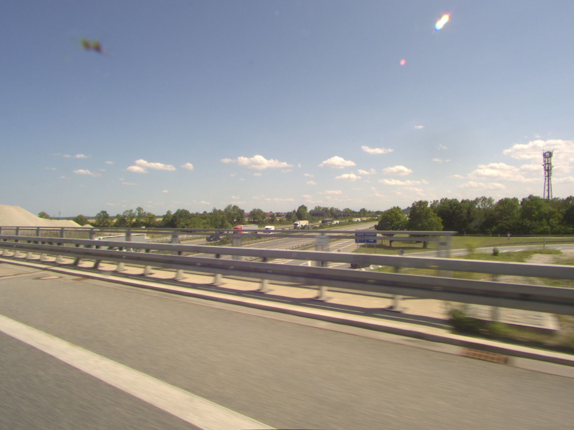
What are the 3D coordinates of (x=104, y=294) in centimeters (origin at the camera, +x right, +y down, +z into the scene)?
(-385, 160, 734)

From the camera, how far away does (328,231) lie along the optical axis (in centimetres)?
733

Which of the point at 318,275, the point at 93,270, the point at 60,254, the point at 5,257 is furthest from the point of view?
the point at 5,257

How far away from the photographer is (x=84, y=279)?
922 centimetres

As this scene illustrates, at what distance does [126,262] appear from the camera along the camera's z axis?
9369 mm

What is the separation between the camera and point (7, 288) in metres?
7.92

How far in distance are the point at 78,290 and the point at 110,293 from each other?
0.95 meters

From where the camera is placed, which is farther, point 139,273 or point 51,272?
point 51,272

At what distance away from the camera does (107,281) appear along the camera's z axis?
8879 millimetres

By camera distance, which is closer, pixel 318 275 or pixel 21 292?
pixel 318 275

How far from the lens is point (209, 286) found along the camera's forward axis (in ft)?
24.9

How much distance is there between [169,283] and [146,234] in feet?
11.5

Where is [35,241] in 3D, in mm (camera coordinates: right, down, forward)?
(-9824, 1002, 13597)

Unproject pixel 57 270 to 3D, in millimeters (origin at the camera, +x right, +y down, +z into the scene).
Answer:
(-6995, 1629, 10591)

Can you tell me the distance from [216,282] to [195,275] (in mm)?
1404

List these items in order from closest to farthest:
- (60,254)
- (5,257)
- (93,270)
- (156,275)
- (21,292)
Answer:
(21,292) < (156,275) < (93,270) < (60,254) < (5,257)

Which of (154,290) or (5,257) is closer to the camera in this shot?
(154,290)

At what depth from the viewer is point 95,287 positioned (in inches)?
316

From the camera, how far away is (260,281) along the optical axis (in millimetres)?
7925

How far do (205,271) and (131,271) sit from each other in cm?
345

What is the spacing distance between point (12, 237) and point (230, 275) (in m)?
13.1

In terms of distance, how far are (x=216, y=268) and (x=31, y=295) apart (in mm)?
3865

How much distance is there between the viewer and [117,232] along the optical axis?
12.0 meters
